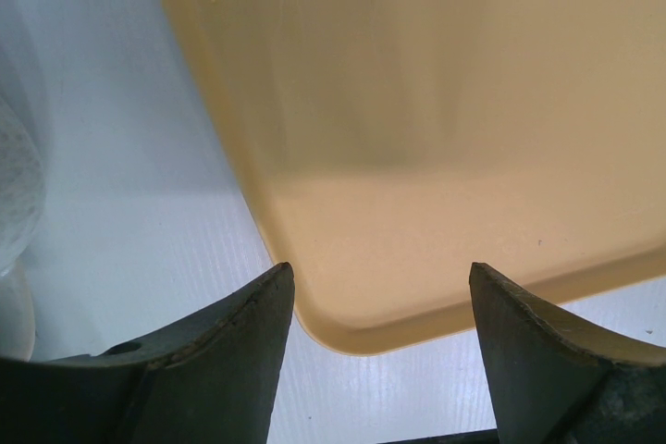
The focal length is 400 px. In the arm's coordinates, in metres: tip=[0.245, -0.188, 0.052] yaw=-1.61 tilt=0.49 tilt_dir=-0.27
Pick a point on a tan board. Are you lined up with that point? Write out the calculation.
Tan board: at (505, 133)
Going straight down, the gripper lands at: (371, 223)
Gap right in the image ≈ 0.061 m
Gap up in the image ≈ 0.041 m
Image right, in the arm's axes = (cos(yaw), sin(yaw)) = (cos(-1.61), sin(-1.61)) = (-0.039, -0.999)
Image up, in the arm's axes = (-sin(yaw), cos(yaw)) = (0.999, -0.039)
Move = gap right × image right + gap up × image up = 0.061 × (-0.039, -0.999) + 0.041 × (0.999, -0.039) = (0.039, -0.063) m
Goal = tip + move = (0.245, -0.188) + (0.039, -0.063) = (0.284, -0.251) m
Length of the move = √(0.039² + (-0.063)²) = 0.074 m
Lined up (within 0.02 m)? 0.074 ≥ 0.02, so no
